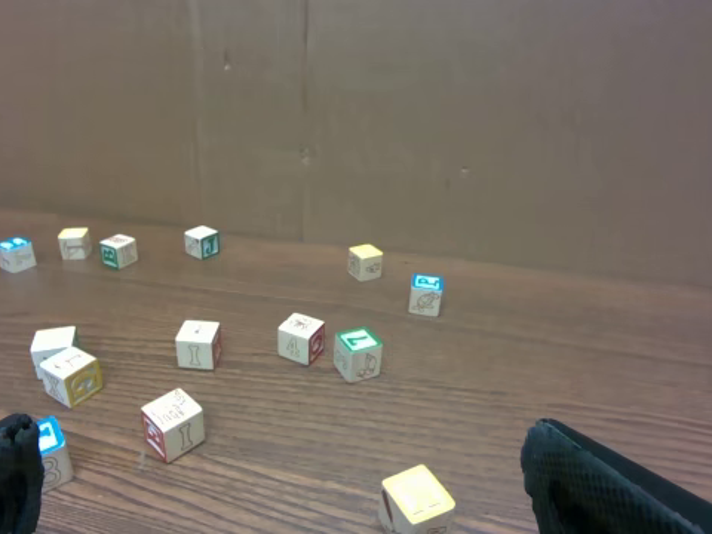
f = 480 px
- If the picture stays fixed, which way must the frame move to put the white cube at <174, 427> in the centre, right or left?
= left
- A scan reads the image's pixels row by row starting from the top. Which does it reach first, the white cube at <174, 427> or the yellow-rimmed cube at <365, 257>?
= the yellow-rimmed cube
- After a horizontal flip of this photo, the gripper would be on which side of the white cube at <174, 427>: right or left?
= left
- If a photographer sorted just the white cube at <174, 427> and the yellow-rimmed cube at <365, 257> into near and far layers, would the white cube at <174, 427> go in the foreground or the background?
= the foreground
